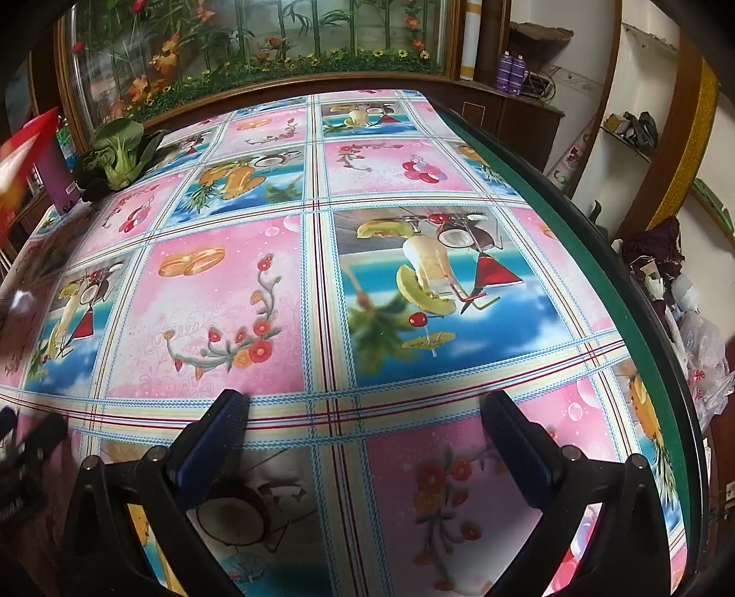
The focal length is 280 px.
[INFO] the spot at pixel 506,110 z-depth (m): 0.88
[INFO] more remote of the spot at pixel 307,392 and the spot at pixel 499,298: spot at pixel 499,298
[INFO] distance camera to the spot at pixel 209,186 (m): 0.22
[INFO] real distance the spot at pixel 209,186 to the spot at pixel 499,298 (m): 0.26
[INFO] the spot at pixel 434,91 z-depth (m): 0.91
